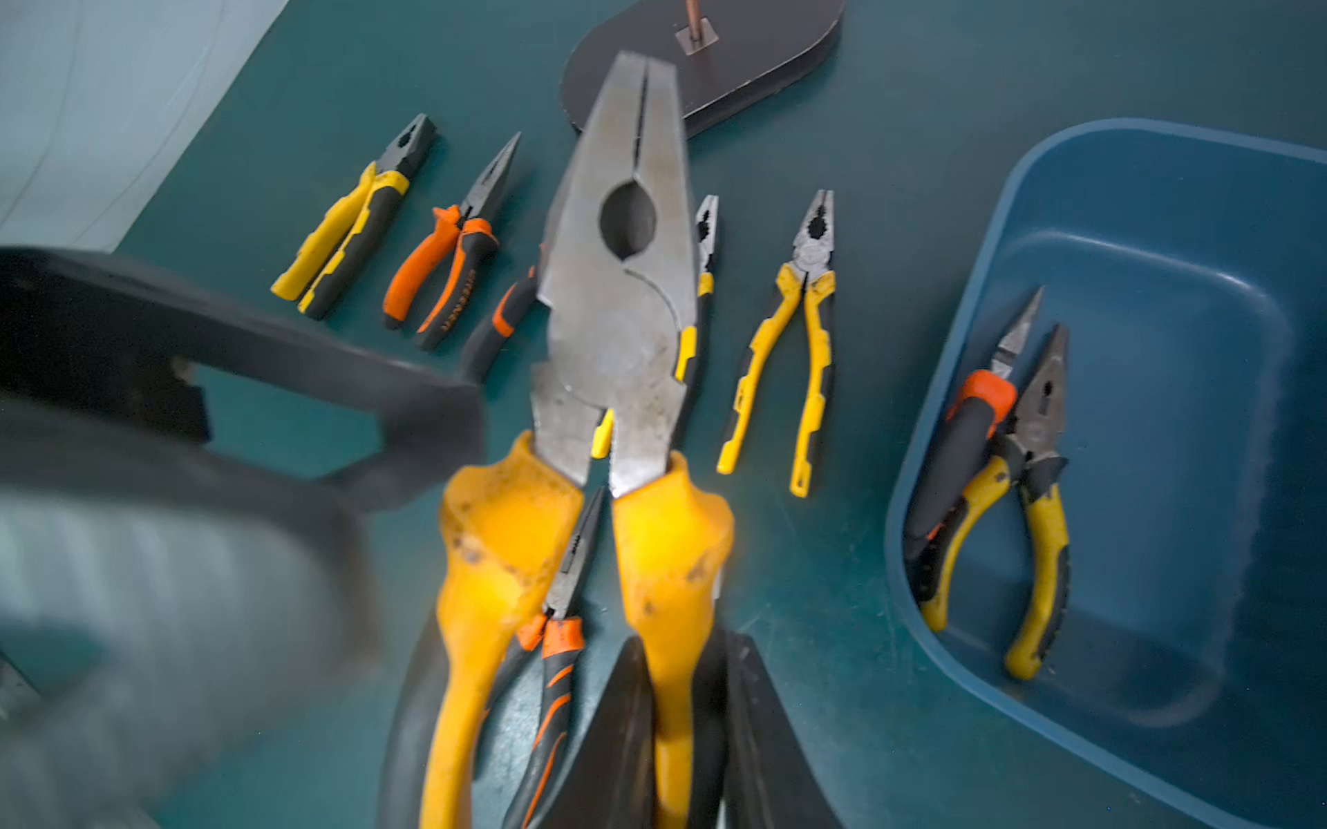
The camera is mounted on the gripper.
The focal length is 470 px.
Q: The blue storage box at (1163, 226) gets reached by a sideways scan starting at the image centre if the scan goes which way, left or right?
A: right
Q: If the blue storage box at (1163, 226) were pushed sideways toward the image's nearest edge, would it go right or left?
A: right
